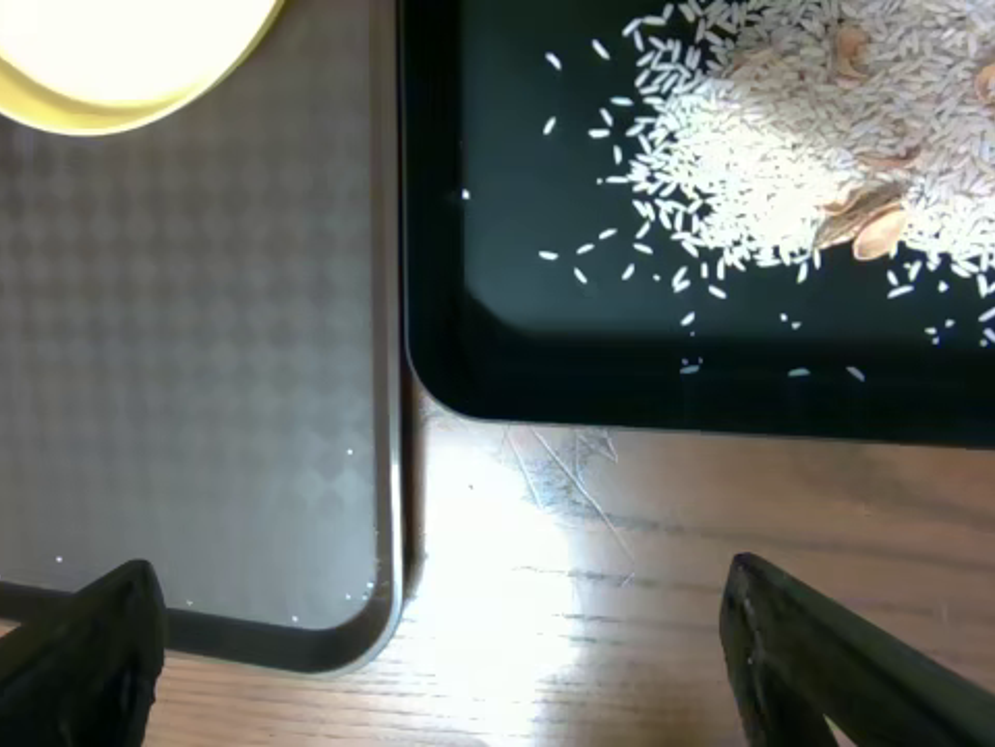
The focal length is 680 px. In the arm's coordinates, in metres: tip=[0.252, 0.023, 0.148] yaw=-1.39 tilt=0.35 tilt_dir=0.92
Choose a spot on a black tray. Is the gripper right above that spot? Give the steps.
Black tray: pixel (533, 345)
Where the gripper would land: (524, 416)
Offset right in the image ≈ -0.001 m
Offset up in the image ≈ 0.018 m
Image right, in the arm's axes = (cos(yaw), sin(yaw)) = (cos(-1.39), sin(-1.39)) = (0.180, -0.984)
Image up, in the arm's axes = (-sin(yaw), cos(yaw)) = (0.984, 0.180)
Move = offset right * image right + offset up * image up = -0.001 * (0.180, -0.984) + 0.018 * (0.984, 0.180) = (0.018, 0.004) m
Goal = tip + move = (0.252, 0.023) + (0.018, 0.004) = (0.270, 0.027) m
Distance to move = sqrt(0.018^2 + 0.004^2) = 0.018 m
Lined up (within 0.02 m)? 0.018 < 0.02, so yes
